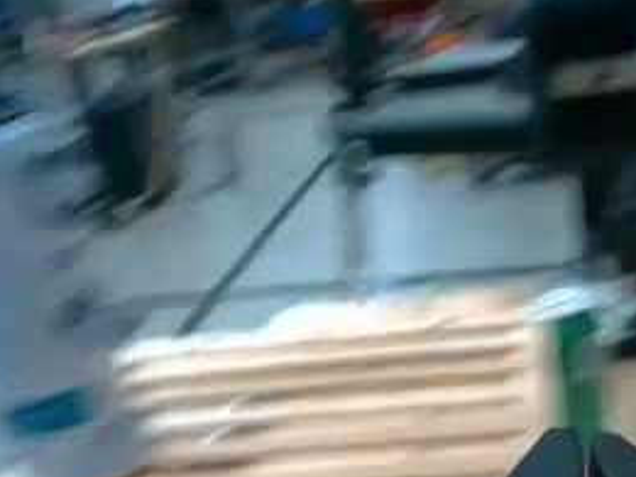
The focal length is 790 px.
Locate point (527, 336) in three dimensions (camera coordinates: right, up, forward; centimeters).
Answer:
(11.2, -5.2, 41.7)

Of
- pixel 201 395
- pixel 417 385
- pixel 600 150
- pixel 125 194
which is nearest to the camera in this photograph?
pixel 600 150

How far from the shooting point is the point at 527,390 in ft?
1.20

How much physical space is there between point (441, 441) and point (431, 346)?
0.289 ft

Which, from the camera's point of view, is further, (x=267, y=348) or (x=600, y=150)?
(x=267, y=348)

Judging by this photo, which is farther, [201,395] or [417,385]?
[201,395]

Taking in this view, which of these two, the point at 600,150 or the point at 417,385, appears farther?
the point at 417,385

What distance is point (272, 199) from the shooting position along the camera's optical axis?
4.17m

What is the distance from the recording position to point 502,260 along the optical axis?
9.718ft

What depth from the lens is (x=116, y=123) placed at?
4269mm

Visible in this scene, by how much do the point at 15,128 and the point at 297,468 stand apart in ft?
0.56

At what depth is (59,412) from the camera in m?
0.35

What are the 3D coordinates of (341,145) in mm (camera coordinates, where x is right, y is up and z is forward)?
(37, 129, 1159)

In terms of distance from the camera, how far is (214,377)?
17.40 inches

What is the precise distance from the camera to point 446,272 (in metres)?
2.96

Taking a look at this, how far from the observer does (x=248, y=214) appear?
158.43 inches

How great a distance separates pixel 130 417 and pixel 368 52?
0.87 meters

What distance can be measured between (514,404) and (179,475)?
152 millimetres

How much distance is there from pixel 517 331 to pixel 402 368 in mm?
68

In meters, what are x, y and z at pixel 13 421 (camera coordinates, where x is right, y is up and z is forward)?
(-0.120, -0.075, 0.351)

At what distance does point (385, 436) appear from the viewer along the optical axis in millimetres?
354

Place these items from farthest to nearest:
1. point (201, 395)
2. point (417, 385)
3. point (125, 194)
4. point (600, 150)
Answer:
1. point (125, 194)
2. point (201, 395)
3. point (417, 385)
4. point (600, 150)

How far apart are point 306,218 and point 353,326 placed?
131.09 inches
